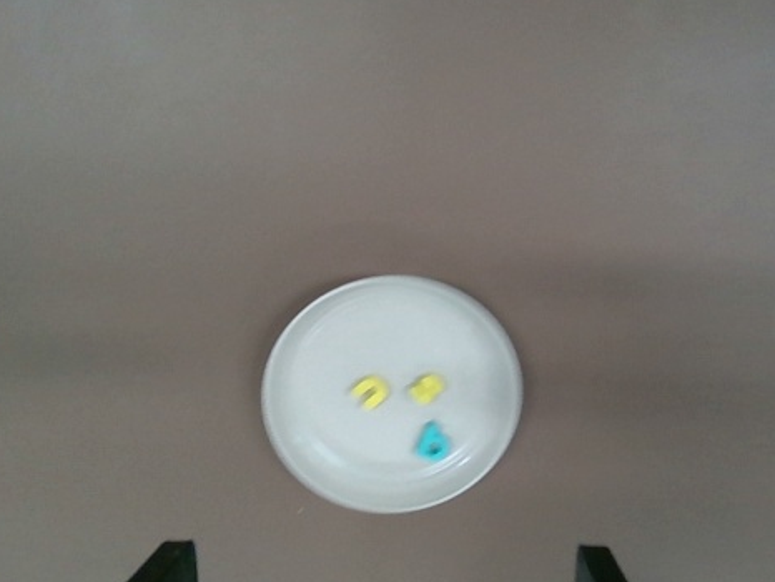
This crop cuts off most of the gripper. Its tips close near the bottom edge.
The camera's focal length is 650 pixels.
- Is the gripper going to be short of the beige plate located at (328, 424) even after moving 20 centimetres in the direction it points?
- yes
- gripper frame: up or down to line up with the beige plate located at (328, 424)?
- down
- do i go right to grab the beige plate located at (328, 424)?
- no
